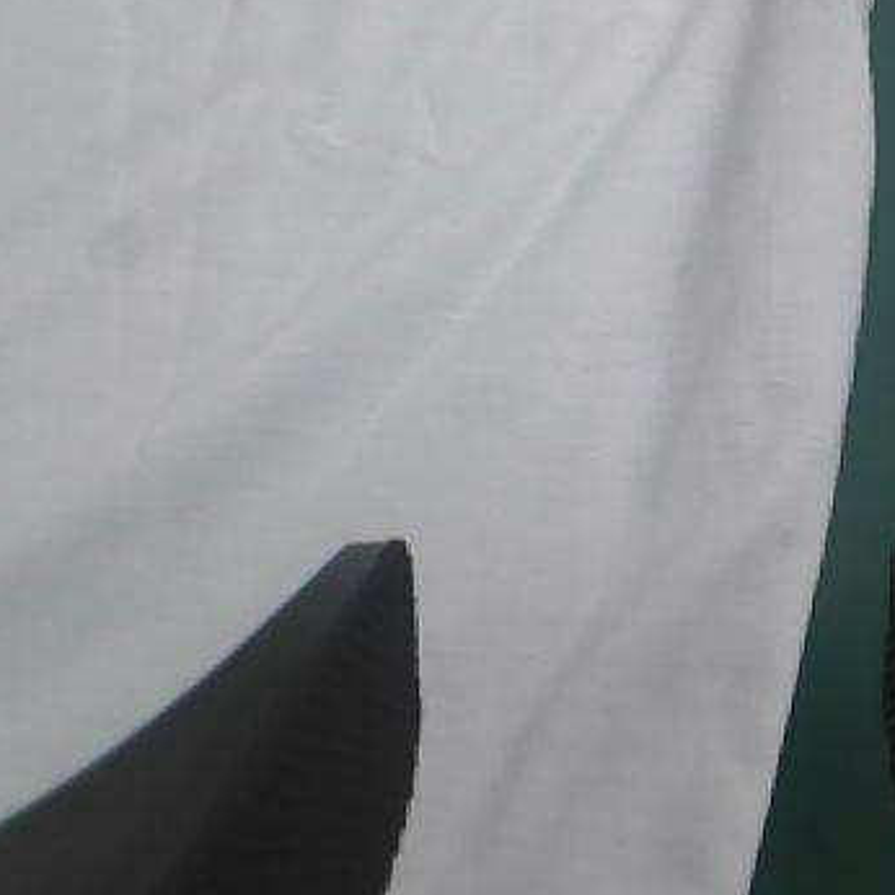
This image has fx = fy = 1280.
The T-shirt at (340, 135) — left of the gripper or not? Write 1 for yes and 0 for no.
1
